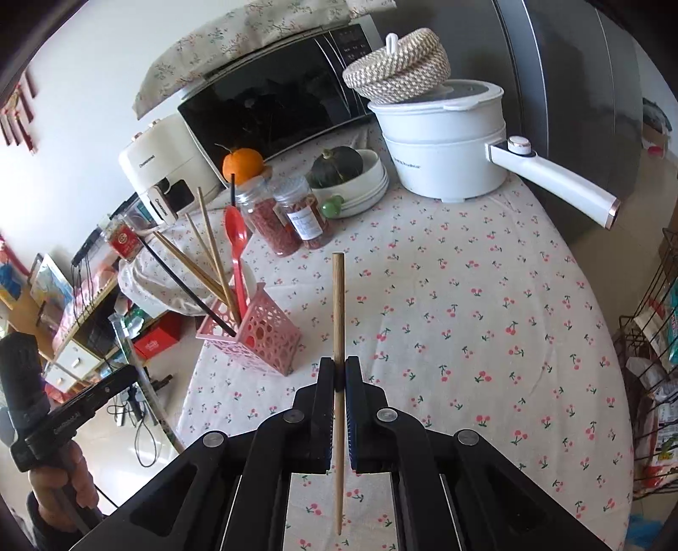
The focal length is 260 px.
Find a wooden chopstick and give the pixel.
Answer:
[338, 314]

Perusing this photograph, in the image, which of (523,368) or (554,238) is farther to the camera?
(554,238)

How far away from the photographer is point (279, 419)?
71 millimetres

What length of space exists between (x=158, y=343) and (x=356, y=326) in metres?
1.050

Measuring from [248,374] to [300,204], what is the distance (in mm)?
267

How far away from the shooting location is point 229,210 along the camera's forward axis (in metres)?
0.223

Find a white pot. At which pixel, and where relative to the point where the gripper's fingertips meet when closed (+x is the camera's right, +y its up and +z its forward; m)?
(449, 144), offset (0.154, 0.256, 0.174)

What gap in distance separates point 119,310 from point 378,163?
105.8cm

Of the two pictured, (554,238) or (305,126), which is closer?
(554,238)

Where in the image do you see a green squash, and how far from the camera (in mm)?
[337, 163], 419 mm

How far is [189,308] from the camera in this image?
2.348 feet

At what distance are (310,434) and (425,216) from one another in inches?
15.91

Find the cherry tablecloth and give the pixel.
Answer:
[466,318]

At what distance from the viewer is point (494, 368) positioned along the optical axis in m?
0.226

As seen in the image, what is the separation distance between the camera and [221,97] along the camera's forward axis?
0.391 metres

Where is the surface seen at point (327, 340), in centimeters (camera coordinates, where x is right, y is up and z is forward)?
(-1.7, -5.4, 32.8)

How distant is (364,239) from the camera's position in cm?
41.8

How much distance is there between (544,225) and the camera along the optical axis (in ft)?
0.971

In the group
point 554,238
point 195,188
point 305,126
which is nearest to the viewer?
point 554,238

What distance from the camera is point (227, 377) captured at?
35.0 centimetres

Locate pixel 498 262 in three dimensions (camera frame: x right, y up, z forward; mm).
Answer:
(208, 48, 299)
